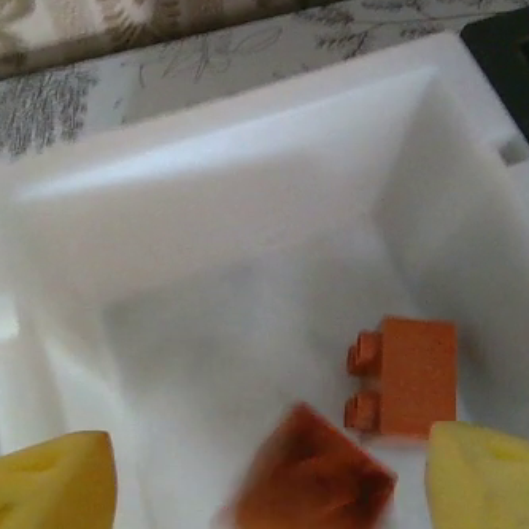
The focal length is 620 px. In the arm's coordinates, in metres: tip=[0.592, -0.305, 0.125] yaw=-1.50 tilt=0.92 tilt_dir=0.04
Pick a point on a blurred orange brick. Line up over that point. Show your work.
Blurred orange brick: at (310, 498)
Spot straight below the gripper: (260, 491)
Offset right in the image: about 0.013 m
Offset up in the image: about -0.002 m
Image right, in the arm's axes = (cos(yaw), sin(yaw)) = (cos(-1.50), sin(-1.50)) = (0.071, -0.997)
Image up, in the arm's axes = (-sin(yaw), cos(yaw)) = (0.997, 0.071)
Move = offset right * image right + offset up * image up = 0.013 * (0.071, -0.997) + (-0.002) * (0.997, 0.071) = (-0.001, -0.013) m
Goal = tip + move = (0.592, -0.305) + (-0.001, -0.013) = (0.591, -0.318) m
Length of the move = sqrt((-0.001)^2 + (-0.013)^2) = 0.013 m
Already lined up (within 0.02 m)? 0.013 < 0.02, so yes
